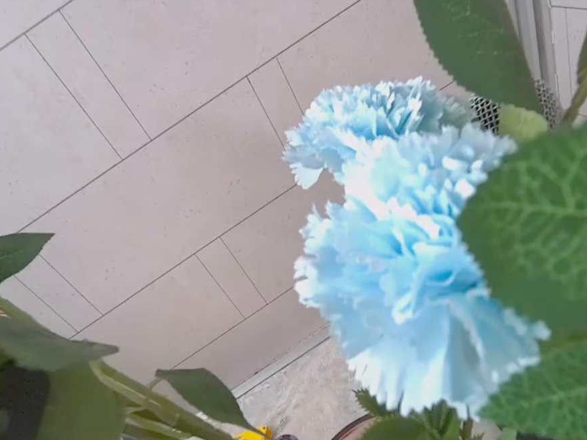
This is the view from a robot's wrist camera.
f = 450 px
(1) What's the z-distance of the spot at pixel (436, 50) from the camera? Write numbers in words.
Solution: six inches
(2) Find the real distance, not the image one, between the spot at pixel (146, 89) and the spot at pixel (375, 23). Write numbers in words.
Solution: ten inches
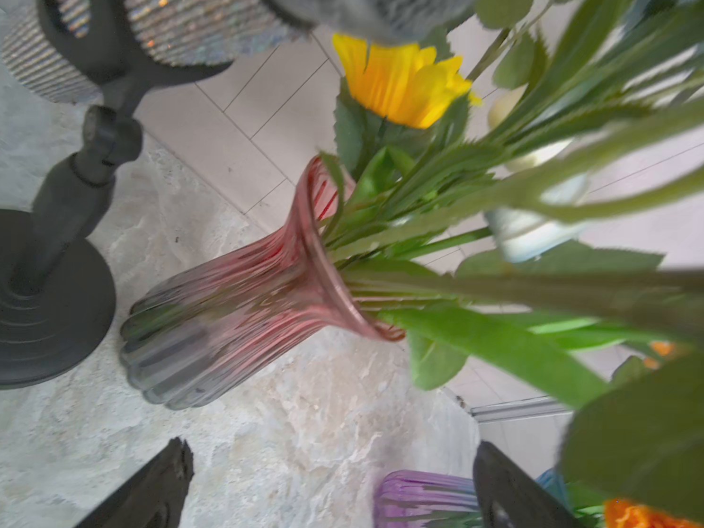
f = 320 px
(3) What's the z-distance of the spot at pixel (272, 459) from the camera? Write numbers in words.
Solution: twelve inches
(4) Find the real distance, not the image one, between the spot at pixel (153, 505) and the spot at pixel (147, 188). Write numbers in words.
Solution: eleven inches
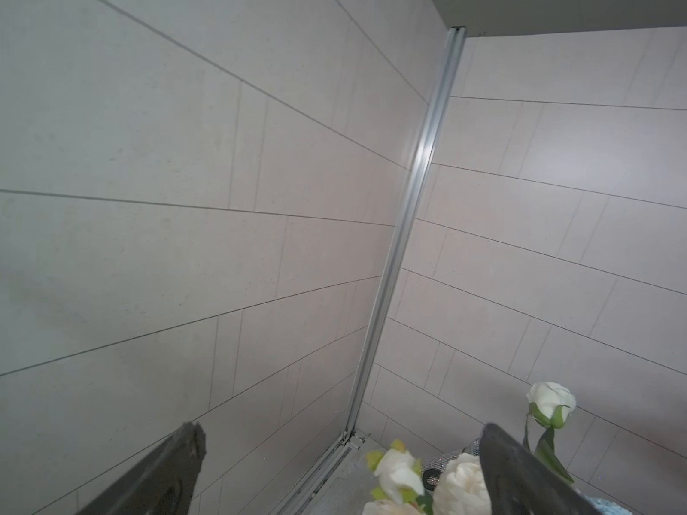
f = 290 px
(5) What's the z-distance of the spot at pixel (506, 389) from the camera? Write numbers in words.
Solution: twenty-five inches
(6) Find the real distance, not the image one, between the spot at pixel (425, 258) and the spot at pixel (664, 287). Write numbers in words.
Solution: sixteen inches
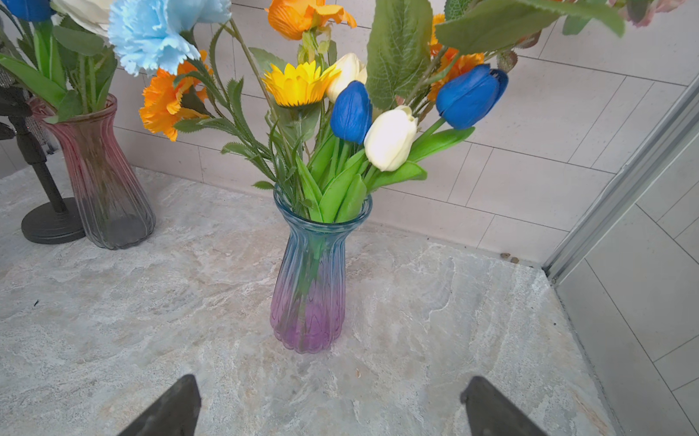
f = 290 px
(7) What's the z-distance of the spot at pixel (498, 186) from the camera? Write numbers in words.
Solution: twenty-two inches
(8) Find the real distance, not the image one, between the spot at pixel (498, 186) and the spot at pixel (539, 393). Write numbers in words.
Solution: twelve inches
